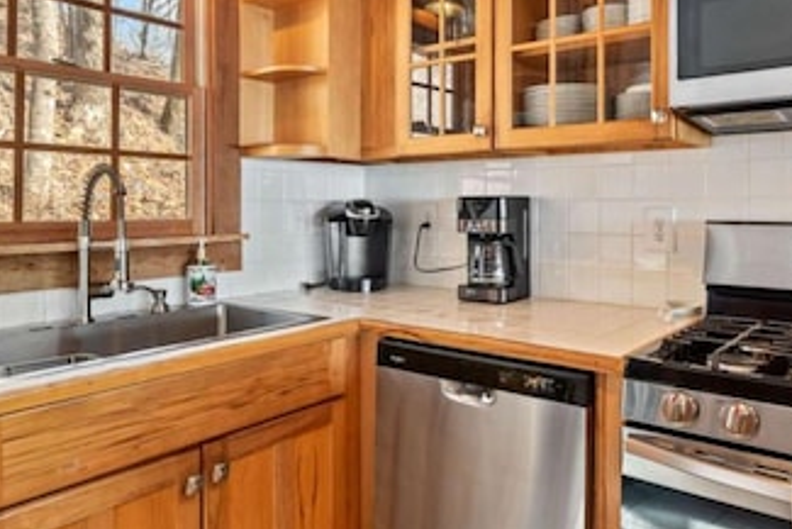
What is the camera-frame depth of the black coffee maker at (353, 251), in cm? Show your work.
Edge pixels: (357, 199), (357, 292)
True span parallel to the image plane: about 34.1 cm
Span in pixels = 292 - 199 = 93 px
Focal length: about 620 px
Depth = focal length * true span / span in pixels = 620 * 34.1 / 93 = 227.3 cm
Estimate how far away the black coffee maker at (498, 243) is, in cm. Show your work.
Edge pixels: (493, 195), (493, 303)
True span parallel to the image plane: about 34.4 cm
Span in pixels = 303 - 195 = 108 px
Depth = focal length * true span / span in pixels = 620 * 34.4 / 108 = 197.5 cm
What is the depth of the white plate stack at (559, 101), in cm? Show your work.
Edge pixels: (521, 107), (597, 100)
True span parallel to the image plane: about 21.2 cm
Span in pixels = sqrt((597 - 521)^2 + (107 - 100)^2) = 76 px
Depth = focal length * true span / span in pixels = 620 * 21.2 / 76 = 172.9 cm
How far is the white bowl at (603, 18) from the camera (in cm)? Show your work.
Edge pixels: (581, 20), (626, 12)
True span parallel to the image plane: about 12.4 cm
Span in pixels = sqrt((626 - 581)^2 + (20 - 12)^2) = 46 px
Depth = focal length * true span / span in pixels = 620 * 12.4 / 46 = 167.1 cm
